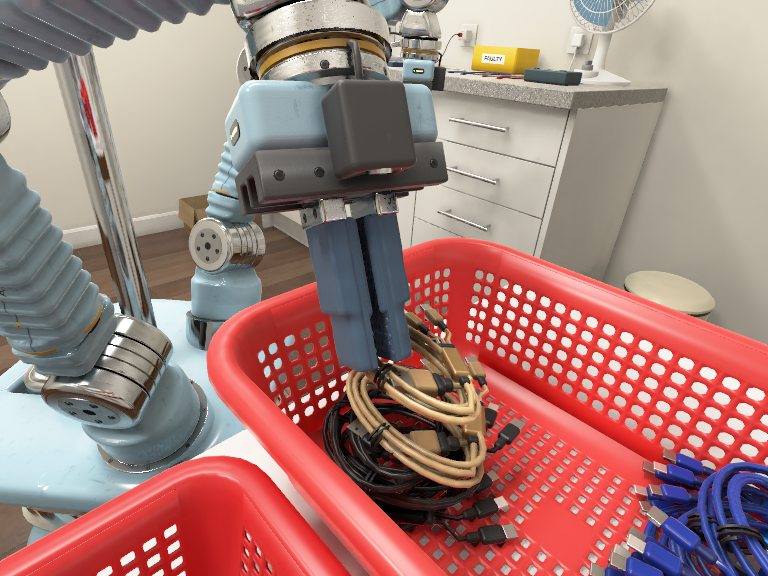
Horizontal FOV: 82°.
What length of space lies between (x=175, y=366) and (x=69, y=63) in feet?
1.384

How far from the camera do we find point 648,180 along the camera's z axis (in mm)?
1515

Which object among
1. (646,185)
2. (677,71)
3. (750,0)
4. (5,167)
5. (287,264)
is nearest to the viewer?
(5,167)

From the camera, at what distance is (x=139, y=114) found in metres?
2.140

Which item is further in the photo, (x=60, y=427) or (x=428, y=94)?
(x=60, y=427)

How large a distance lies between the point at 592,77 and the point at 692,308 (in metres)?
0.735

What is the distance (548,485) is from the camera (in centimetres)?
28.0

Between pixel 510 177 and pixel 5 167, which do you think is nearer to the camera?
pixel 5 167

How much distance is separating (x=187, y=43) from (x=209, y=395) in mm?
2072

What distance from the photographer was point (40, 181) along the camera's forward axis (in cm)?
198.7

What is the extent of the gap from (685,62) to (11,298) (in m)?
1.730

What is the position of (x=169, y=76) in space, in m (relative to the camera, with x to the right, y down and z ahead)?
(-1.057, -1.042, 2.160)

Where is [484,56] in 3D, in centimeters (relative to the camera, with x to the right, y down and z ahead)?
(37.3, -85.9, 162.7)

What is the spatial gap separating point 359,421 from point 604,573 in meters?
0.143

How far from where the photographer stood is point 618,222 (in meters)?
1.588

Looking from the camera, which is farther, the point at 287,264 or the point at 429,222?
the point at 287,264

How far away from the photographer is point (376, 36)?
0.199 metres

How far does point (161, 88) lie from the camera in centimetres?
215.8

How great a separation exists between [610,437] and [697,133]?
4.799 feet

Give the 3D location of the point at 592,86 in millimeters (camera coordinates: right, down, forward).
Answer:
(589, -569, 1238)

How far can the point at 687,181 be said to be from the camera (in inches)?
56.35

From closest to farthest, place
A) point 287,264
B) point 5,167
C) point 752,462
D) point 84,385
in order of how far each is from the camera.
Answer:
point 752,462
point 5,167
point 84,385
point 287,264

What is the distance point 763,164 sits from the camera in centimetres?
128.0
